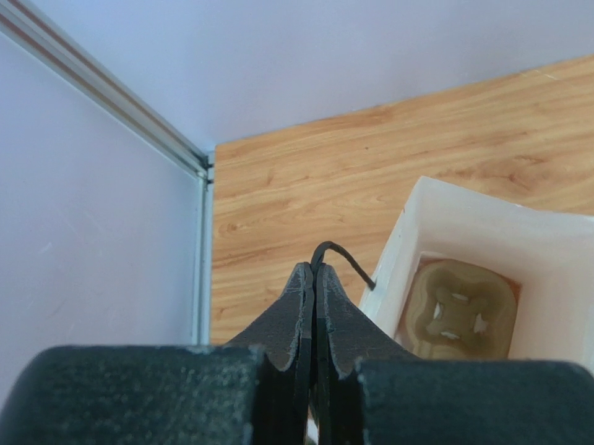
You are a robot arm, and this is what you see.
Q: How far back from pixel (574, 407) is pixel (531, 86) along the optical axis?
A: ~19 in
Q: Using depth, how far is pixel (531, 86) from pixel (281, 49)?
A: ~13 in
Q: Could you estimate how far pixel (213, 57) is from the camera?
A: ~20 in
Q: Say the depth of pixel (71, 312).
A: ~17 in
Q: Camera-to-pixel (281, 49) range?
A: ~19 in
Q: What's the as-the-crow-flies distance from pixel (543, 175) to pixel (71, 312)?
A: ~22 in
